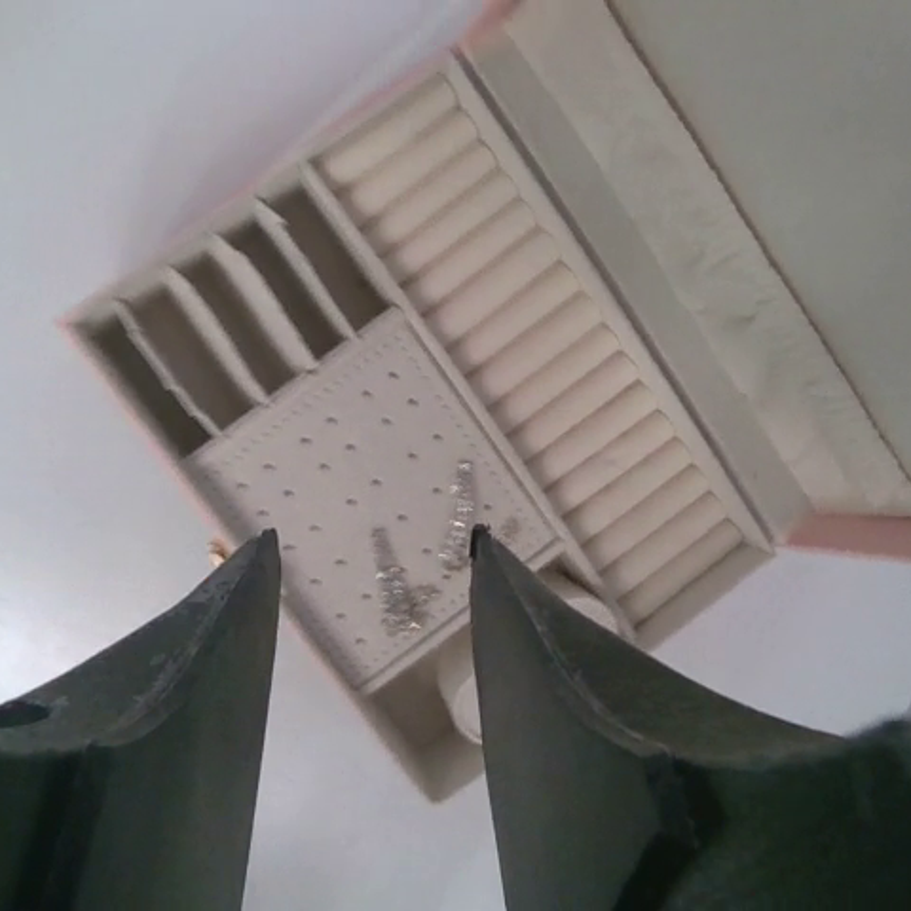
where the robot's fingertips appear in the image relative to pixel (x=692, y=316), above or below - Below.
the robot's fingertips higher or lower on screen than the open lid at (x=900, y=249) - Lower.
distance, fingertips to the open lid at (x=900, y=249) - 170 millimeters.
